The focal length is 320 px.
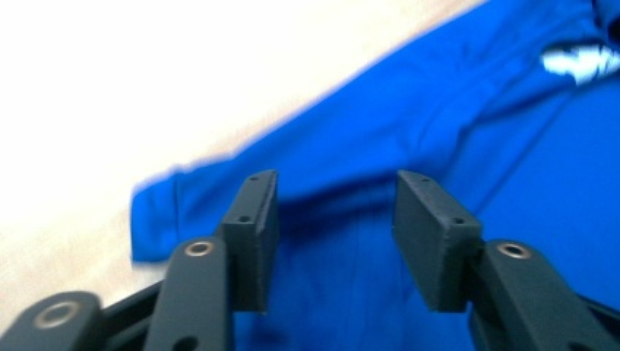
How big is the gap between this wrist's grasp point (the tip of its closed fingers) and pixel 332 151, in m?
0.043

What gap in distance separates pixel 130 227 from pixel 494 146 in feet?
0.576

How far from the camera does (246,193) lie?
0.289 feet

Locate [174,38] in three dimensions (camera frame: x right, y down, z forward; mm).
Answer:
(-85, -86, 198)

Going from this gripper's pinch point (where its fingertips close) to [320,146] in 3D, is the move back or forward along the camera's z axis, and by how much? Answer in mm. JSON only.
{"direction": "forward", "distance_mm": 40}

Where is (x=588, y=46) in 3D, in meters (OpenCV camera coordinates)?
(0.170, -0.079, 0.193)

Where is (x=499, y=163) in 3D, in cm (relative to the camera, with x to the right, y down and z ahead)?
(9.6, -0.6, 16.0)

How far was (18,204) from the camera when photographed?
0.475ft

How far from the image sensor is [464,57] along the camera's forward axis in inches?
7.45

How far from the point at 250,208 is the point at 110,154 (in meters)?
0.117

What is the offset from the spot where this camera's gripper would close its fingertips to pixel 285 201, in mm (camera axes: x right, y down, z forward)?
(-19, 3, 18)

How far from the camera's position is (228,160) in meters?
0.144

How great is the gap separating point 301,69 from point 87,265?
0.468 feet

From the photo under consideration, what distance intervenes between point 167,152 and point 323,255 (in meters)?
0.094

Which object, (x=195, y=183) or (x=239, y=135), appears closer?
(x=195, y=183)

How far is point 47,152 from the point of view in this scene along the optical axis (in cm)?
15.8

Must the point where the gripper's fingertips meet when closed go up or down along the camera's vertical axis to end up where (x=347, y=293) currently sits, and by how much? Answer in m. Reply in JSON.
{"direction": "down", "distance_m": 0.034}

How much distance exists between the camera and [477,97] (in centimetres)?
17.4

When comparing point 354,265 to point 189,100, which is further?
point 189,100

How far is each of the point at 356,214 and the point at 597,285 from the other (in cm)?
9.3

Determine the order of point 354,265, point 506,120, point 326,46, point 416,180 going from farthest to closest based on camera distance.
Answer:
1. point 326,46
2. point 506,120
3. point 354,265
4. point 416,180

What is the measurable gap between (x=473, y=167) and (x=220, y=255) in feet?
0.451

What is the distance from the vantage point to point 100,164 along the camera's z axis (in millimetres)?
155

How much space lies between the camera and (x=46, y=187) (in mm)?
149

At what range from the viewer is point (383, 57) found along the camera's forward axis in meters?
0.186

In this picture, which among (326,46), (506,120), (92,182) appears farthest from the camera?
(326,46)

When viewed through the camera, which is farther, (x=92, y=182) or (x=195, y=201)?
(x=92, y=182)
